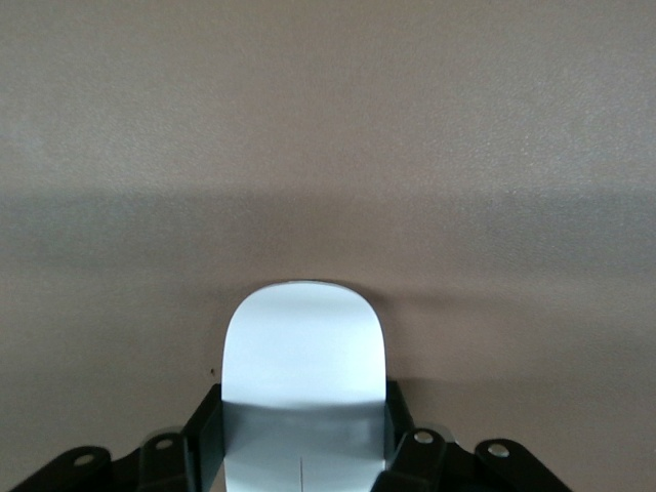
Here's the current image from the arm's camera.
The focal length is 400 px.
[request] For this image, determine the depth of the surface at (232, 313). (in inches)
[reply] From the viewpoint of this photo, the surface at (232, 313) is 6.0 in away.
[request] The surface at (94, 308) and the surface at (450, 27): which of them is farther from the lens?
[reply] Of the surface at (94, 308) and the surface at (450, 27), the one farther from the camera is the surface at (94, 308).
[request] Work out how far the surface at (383, 193) is from the camera's viewpoint. (in inches)
[reply] Looking through the camera, the surface at (383, 193) is about 5.6 in away.
[request] i need the depth for the surface at (302, 330)
(in inches)
[reply] The surface at (302, 330) appears at a camera distance of 5.6 in.
[request] Need depth of the surface at (366, 345) from the camera. (in inches)
[reply] The surface at (366, 345) is at a depth of 5.5 in.
[request] What's the distance to the surface at (552, 245) from the camera position? (in inches)
[reply] The depth of the surface at (552, 245) is 5.6 in.
